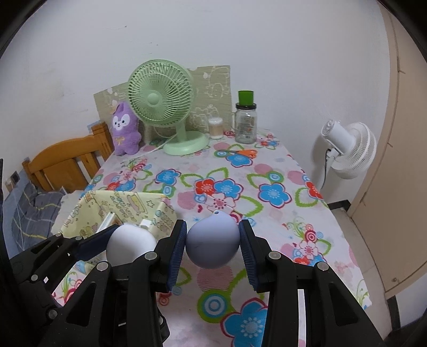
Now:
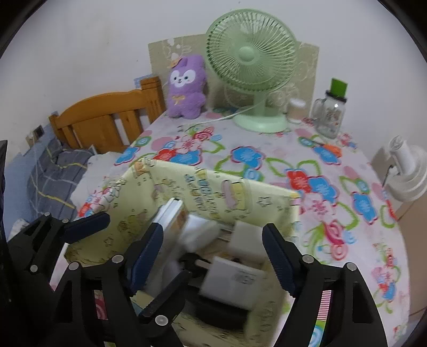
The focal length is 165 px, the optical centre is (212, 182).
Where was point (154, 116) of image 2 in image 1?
[107, 156]
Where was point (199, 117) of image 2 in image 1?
[138, 152]
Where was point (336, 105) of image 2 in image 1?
[247, 114]
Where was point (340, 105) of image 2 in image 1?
[251, 112]
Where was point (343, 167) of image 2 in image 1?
[254, 166]
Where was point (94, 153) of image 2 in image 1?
[65, 193]
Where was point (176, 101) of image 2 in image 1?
[119, 142]
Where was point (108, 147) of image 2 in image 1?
[75, 187]
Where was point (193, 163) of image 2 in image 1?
[129, 189]
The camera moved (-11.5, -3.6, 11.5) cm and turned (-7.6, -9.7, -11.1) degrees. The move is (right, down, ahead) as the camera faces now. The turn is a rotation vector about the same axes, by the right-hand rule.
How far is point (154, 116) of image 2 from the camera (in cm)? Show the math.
Same point in image 1: (107, 156)
Lens distortion: too large to triangulate
Depth ≈ 59.2 cm
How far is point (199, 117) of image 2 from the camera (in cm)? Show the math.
Same point in image 1: (138, 152)
Lens distortion: too large to triangulate
Depth ≈ 51.0 cm
